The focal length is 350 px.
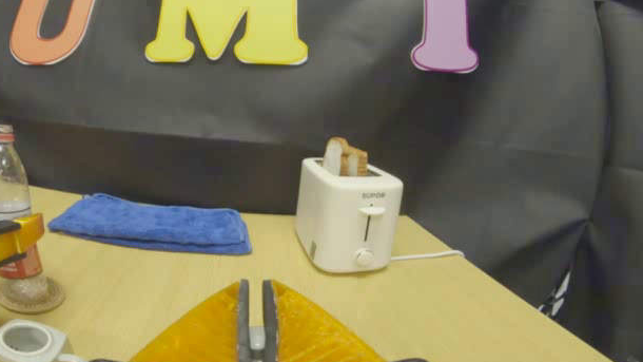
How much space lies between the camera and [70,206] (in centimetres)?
60.0

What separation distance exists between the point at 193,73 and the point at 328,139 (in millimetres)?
319

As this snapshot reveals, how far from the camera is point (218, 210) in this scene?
665 millimetres

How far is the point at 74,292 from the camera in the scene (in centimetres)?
32.8

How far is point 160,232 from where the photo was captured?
20.66 inches

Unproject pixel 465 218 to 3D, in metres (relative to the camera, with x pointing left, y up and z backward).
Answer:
(-0.307, -0.099, -0.677)

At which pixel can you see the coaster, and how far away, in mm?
(51,298), 292 mm

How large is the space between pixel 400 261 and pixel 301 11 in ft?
1.84

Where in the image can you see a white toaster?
(349,230)

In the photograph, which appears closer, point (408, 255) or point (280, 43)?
point (408, 255)

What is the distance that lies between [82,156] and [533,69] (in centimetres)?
102.5

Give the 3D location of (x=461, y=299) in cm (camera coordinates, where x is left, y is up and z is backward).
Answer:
(-19.5, -18.6, -41.5)

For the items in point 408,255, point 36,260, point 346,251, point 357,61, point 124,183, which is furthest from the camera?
point 124,183

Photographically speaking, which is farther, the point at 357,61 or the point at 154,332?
the point at 357,61

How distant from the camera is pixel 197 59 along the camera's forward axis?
628 millimetres

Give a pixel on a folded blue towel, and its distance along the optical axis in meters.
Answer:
(156,225), 0.553 meters

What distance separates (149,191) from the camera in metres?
0.68

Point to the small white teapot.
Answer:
(30, 346)

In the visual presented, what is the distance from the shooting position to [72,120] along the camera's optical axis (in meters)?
0.63

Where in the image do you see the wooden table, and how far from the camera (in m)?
(446, 336), 0.334 m

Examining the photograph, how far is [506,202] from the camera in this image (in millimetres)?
651

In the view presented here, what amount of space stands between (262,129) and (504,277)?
65.6 cm
